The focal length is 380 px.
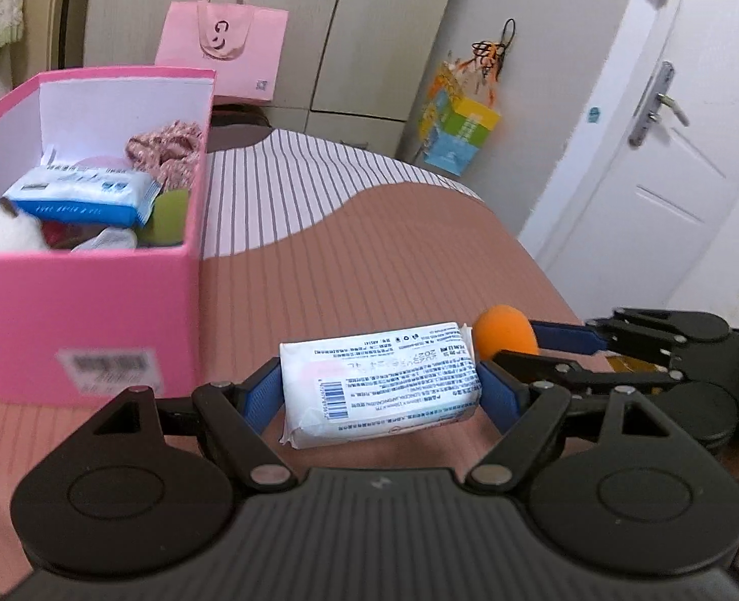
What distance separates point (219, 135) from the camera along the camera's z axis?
1.462 feet

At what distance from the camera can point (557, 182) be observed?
674 mm

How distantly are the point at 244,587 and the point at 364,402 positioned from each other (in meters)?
0.101

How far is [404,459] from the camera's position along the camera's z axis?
0.660ft

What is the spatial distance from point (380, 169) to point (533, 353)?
13.26 inches

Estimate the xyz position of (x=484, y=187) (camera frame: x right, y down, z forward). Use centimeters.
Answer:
(27.7, -27.0, 84.9)

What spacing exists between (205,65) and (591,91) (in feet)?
2.748

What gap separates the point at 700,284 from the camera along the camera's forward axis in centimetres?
102.6

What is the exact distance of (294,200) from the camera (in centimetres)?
36.0

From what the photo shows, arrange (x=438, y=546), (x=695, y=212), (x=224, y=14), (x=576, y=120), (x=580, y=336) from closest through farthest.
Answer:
(x=438, y=546), (x=580, y=336), (x=576, y=120), (x=224, y=14), (x=695, y=212)

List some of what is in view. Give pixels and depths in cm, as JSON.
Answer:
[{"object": "white tissue pack", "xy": [380, 385], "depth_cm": 13.9}, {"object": "pink box", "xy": [86, 319], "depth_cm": 11.7}]

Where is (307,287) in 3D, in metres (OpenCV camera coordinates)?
(-0.046, -0.010, 0.280)

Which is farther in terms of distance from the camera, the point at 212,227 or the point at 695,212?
the point at 695,212

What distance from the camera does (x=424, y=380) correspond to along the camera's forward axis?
141mm

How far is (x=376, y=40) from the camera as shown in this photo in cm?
91.9

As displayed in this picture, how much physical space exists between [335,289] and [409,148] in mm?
1072

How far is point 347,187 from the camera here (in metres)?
0.410

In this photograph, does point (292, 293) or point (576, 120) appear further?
point (576, 120)
